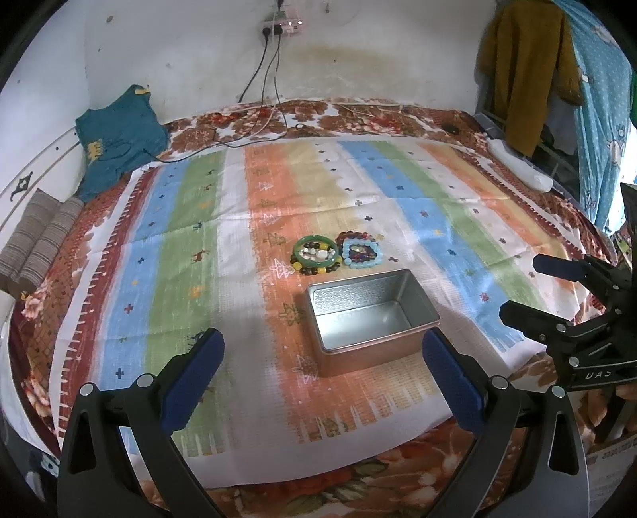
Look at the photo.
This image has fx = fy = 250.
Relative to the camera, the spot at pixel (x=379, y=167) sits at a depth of 65.3 cm.
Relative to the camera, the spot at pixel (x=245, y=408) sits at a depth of 22.7 cm.
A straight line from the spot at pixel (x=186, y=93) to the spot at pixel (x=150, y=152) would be 36.8 cm long.
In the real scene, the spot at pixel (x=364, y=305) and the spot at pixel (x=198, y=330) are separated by 23.1 cm, point to point.
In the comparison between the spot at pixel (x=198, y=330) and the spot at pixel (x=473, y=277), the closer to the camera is the spot at pixel (x=198, y=330).
